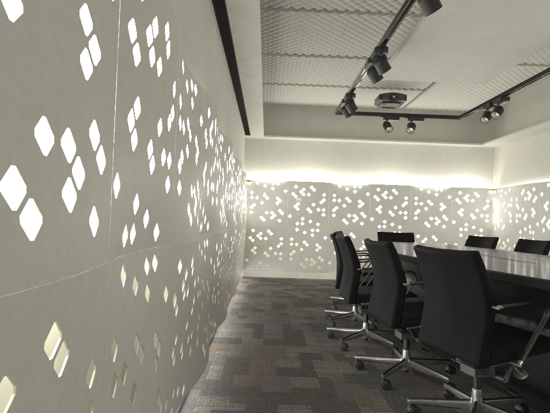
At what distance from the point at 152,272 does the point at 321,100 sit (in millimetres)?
5528

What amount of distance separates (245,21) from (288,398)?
2.11 meters

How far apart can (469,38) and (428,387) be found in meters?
2.34

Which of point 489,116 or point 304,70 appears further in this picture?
point 304,70

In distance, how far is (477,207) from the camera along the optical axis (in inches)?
272

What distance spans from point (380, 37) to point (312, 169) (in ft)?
9.79

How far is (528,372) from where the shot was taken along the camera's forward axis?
2287 millimetres

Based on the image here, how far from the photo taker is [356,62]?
489cm

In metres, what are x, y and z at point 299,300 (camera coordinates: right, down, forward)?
(0.27, 1.00, 5.06)

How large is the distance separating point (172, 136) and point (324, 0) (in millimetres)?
2590

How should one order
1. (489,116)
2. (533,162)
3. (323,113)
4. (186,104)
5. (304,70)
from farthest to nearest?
(323,113) → (533,162) → (304,70) → (489,116) → (186,104)

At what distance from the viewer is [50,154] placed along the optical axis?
618 millimetres

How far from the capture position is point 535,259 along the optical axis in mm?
2991

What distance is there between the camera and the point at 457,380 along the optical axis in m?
2.62

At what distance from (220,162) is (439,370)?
1813mm

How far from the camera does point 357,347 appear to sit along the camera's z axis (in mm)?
3249

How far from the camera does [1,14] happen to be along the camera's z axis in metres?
0.51

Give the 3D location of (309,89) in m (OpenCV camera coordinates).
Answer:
(0.43, -1.46, 5.97)

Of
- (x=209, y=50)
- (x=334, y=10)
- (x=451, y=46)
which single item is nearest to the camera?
(x=209, y=50)

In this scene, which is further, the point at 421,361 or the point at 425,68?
the point at 425,68

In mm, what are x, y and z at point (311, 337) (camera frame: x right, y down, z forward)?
(268, 953, 3472)

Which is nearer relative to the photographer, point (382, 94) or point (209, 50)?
point (209, 50)

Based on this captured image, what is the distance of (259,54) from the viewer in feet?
11.1
